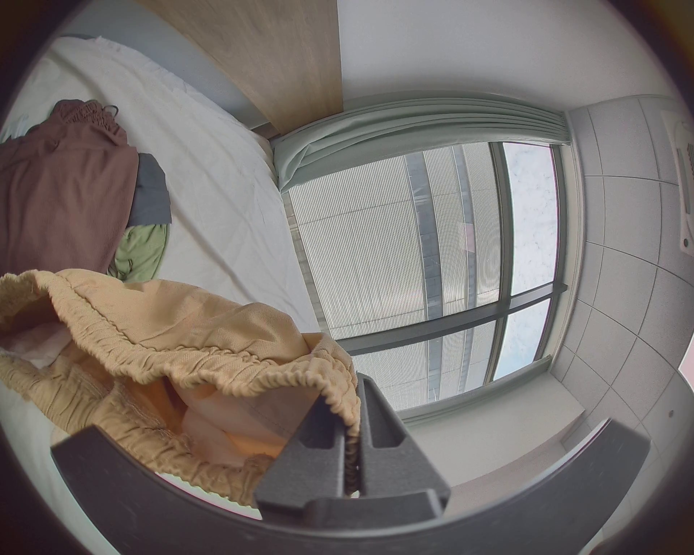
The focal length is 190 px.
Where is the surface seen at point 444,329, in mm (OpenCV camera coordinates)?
(793, 419, 1377)

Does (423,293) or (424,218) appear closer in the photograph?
(424,218)

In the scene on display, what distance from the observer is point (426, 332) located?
1.399m

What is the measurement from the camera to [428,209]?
116.8 centimetres

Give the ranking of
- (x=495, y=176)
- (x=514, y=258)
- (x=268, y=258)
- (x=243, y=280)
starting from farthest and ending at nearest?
(x=514, y=258), (x=495, y=176), (x=268, y=258), (x=243, y=280)

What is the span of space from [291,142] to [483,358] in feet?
7.939

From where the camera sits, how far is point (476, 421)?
138.5 centimetres

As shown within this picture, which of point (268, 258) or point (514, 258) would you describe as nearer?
point (268, 258)

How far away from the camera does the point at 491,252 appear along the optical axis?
1285 millimetres

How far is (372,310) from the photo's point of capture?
4.680 feet

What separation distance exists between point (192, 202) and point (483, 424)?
2654mm

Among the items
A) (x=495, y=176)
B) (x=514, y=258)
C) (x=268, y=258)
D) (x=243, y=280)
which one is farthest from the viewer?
(x=514, y=258)

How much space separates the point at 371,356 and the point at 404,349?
28.0 centimetres

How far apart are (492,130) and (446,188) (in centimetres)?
52.4

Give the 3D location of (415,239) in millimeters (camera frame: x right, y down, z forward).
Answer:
(479, -268, 1237)

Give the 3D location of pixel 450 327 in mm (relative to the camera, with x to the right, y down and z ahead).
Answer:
(852, 405, 1374)

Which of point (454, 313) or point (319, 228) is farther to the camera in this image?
point (454, 313)

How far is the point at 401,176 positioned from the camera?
3.563 ft

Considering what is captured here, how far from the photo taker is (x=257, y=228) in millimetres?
710

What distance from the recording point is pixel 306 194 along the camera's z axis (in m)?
1.113

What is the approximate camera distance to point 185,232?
0.343 meters

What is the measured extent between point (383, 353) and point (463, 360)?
2.737ft

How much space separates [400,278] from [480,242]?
2.344 ft
